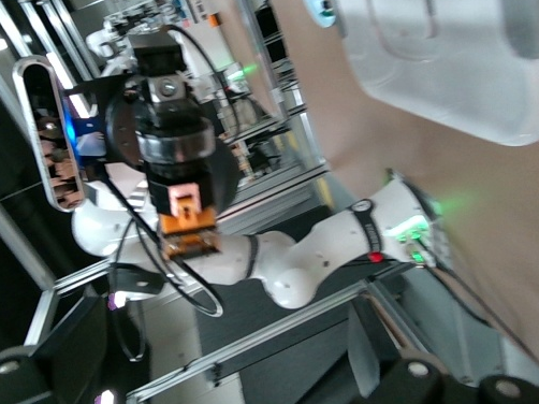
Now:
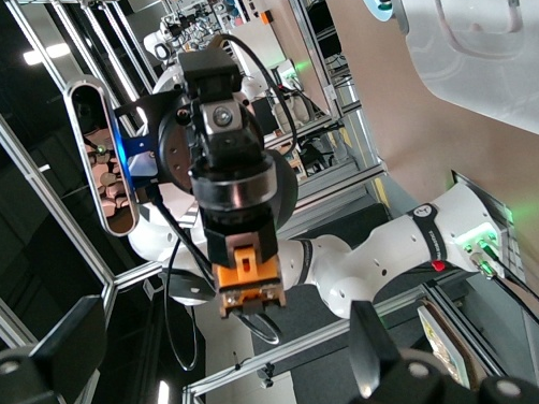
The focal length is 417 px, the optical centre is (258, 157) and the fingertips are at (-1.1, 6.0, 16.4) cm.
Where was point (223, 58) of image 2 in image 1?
[169, 40]
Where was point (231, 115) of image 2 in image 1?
[176, 86]
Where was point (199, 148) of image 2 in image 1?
[146, 119]
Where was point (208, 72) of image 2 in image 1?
[155, 50]
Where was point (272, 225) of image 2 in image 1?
[209, 181]
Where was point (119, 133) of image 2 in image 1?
[69, 113]
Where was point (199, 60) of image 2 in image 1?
[146, 40]
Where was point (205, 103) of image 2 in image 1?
[152, 76]
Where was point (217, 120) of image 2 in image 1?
[163, 91]
